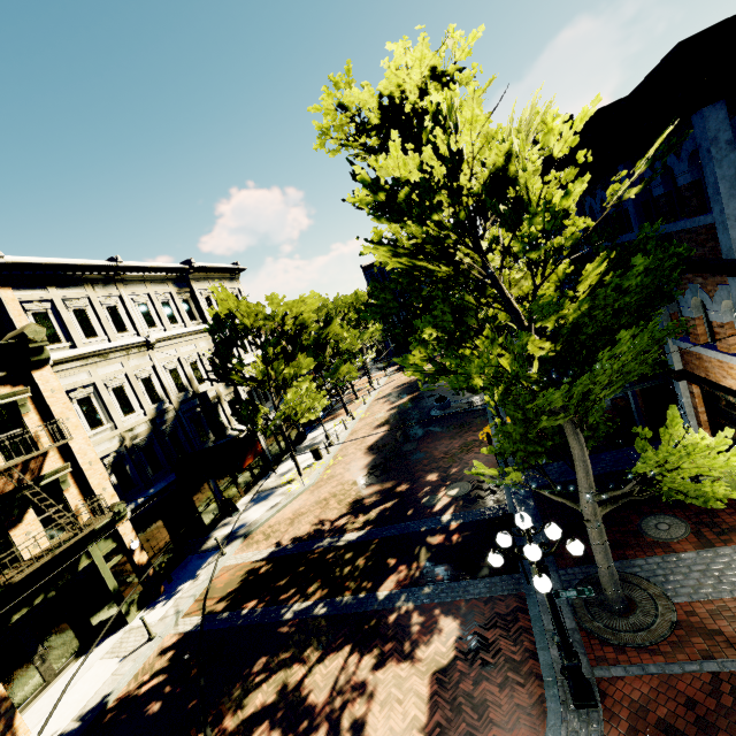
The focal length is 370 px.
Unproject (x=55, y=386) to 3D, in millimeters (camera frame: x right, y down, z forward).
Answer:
(-11659, 709, 13742)

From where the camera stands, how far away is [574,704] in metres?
6.34

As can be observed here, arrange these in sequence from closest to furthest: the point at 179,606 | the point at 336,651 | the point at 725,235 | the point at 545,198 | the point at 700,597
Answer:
the point at 545,198 < the point at 725,235 < the point at 700,597 < the point at 336,651 < the point at 179,606

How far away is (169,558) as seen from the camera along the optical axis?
16469 mm

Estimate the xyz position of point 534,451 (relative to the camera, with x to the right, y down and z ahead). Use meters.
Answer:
(3.55, 1.78, 7.86)

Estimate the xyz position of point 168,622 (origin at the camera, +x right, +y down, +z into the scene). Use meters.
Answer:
(-7.01, 8.94, 12.92)

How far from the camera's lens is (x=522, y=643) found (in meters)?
7.88

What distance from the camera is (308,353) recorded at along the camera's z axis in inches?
1087

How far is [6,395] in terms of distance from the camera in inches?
485

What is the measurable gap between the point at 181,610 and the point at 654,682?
14.1m

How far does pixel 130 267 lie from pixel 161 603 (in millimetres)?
15445

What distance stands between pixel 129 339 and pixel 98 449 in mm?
5423

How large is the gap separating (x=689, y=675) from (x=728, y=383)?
5570 mm

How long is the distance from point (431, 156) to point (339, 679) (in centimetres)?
1140

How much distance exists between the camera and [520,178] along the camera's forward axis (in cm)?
510

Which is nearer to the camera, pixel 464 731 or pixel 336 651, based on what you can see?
pixel 464 731

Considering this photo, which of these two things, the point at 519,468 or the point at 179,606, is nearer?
the point at 519,468

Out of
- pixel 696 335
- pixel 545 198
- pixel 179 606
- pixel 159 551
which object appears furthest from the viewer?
pixel 159 551

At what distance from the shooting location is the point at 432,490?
15141 millimetres

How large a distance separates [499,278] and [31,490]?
15.7m

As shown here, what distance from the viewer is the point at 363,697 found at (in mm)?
8031

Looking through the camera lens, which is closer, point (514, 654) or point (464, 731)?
point (464, 731)

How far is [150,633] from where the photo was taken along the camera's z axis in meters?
12.4
